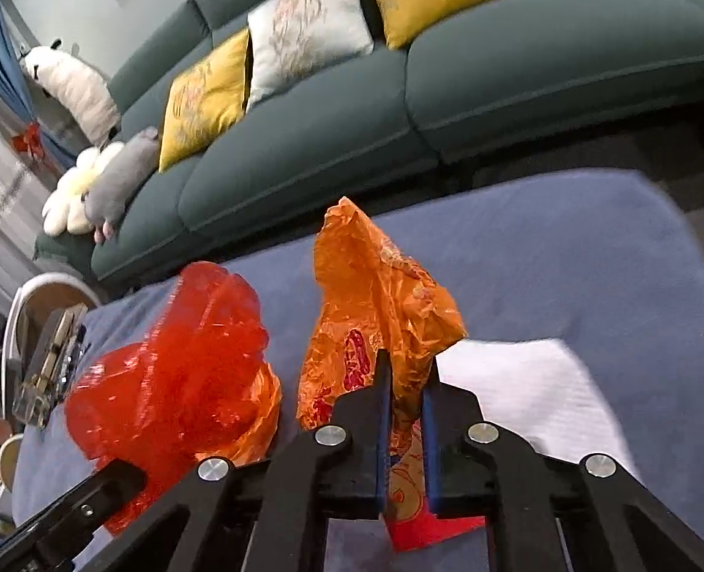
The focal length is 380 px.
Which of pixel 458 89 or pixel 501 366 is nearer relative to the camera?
pixel 501 366

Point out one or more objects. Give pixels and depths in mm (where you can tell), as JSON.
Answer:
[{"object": "orange plastic bag", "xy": [379, 309]}, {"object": "red packet", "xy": [420, 520]}, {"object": "white paper towel", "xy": [531, 395], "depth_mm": 184}]

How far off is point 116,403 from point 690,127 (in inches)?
48.00

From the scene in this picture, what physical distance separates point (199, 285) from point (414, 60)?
789mm

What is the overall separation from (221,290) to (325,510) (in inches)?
3.96

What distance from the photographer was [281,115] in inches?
34.89

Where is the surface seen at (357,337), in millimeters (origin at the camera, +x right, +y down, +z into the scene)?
(2, 18, 131)

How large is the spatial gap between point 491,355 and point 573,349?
2.04 inches

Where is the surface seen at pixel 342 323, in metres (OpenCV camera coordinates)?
(-0.003, 0.013, 0.136)

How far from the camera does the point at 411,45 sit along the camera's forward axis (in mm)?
780

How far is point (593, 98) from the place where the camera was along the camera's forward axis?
55.5 cm

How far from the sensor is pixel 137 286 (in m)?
1.296

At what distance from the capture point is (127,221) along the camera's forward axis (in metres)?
1.166

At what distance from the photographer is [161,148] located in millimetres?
1202

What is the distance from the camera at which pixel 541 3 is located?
572 millimetres

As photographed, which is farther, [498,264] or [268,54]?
[268,54]

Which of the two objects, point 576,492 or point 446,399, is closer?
point 576,492

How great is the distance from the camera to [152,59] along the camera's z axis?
1.298 m
